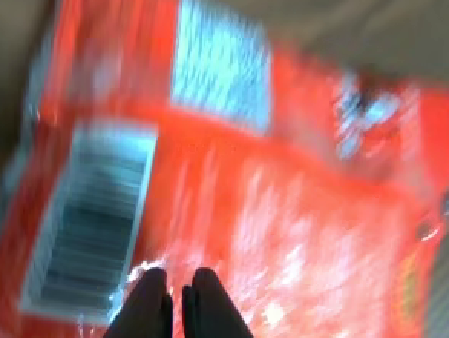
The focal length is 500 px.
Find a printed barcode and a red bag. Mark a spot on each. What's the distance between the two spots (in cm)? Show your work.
Printed barcode: pixel (89, 225), depth ≈ 12.6 cm
Red bag: pixel (247, 163), depth ≈ 15.2 cm
Offset across the image ≈ 4.6 cm
Depth offset = 15.2 - 12.6 = 2.6 cm
Straight-line distance = sqrt(offset across the image^2 + depth offset^2) = sqrt(4.6^2 + 2.6^2) = 5.3 cm
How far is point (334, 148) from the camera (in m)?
0.176
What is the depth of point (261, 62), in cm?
17.0
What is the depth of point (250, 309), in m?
0.146
